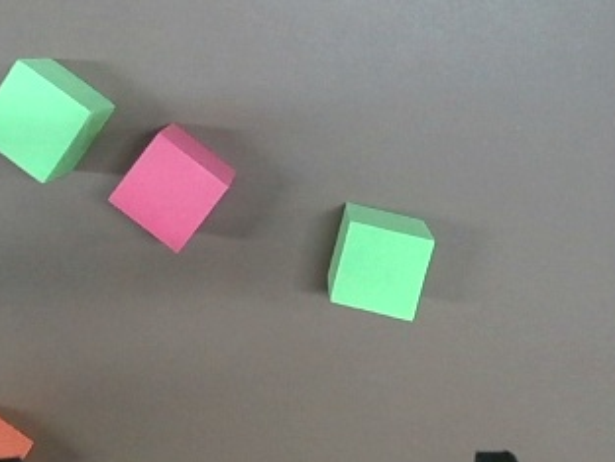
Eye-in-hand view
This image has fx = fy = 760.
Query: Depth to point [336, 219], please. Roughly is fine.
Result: approx. 58 centimeters
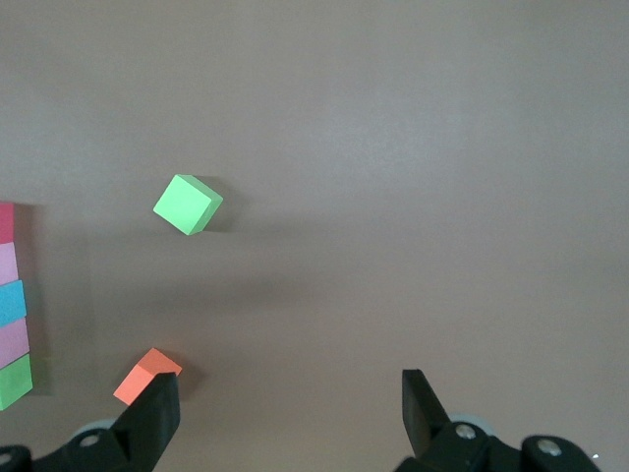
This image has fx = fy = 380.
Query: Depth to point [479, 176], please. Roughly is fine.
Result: approx. 56 centimeters
